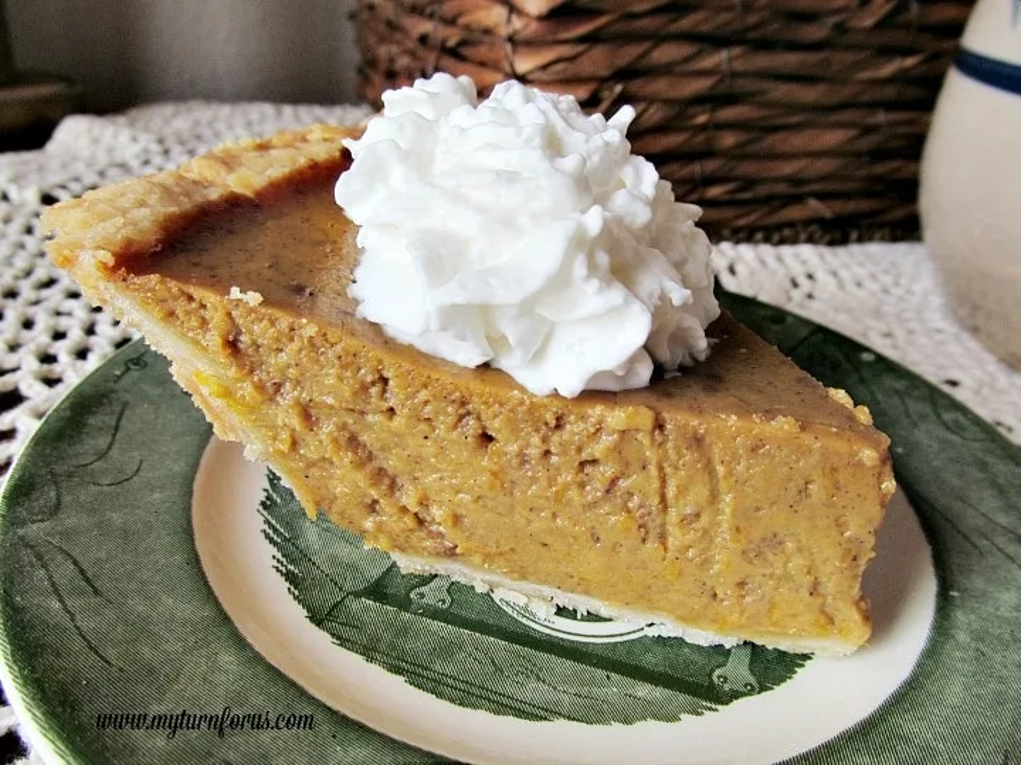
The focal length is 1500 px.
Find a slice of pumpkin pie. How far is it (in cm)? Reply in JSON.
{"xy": [481, 444], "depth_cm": 21.2}
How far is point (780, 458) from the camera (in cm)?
20.4
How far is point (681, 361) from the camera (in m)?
0.217
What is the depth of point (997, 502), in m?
0.234
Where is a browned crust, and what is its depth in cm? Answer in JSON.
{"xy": [180, 196], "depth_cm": 22.9}
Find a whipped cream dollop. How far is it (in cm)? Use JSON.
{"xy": [523, 238], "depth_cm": 20.3}
